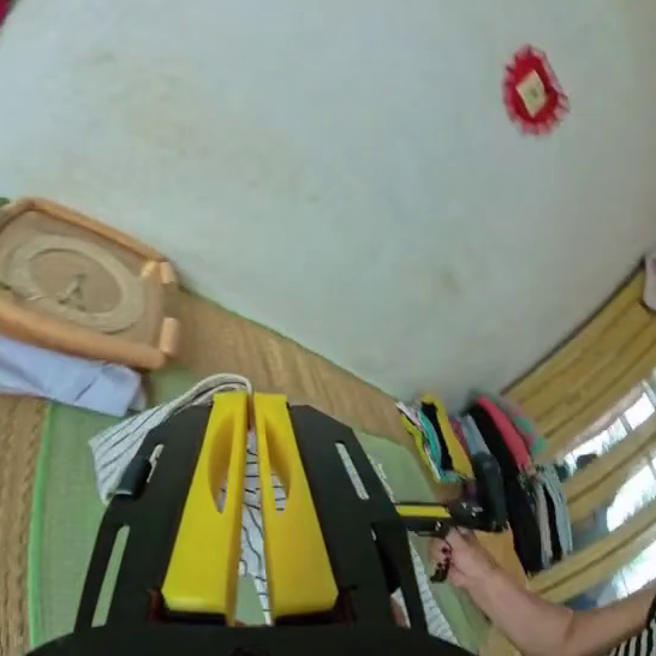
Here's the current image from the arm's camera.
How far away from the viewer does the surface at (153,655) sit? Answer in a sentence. The distance between the camera and the surface at (153,655) comes out to 1.2 inches.
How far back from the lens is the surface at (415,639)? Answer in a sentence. The image puts the surface at (415,639) at a depth of 1.7 inches.
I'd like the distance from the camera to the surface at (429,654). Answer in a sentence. The camera is separated from the surface at (429,654) by 1.6 inches.
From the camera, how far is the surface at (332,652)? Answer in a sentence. Relative to the camera, the surface at (332,652) sits at a depth of 1.5 inches.
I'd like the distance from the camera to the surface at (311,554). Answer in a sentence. In camera coordinates, the surface at (311,554) has a depth of 2.4 inches.
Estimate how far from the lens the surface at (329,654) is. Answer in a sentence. The camera sees the surface at (329,654) at a depth of 1.5 inches.
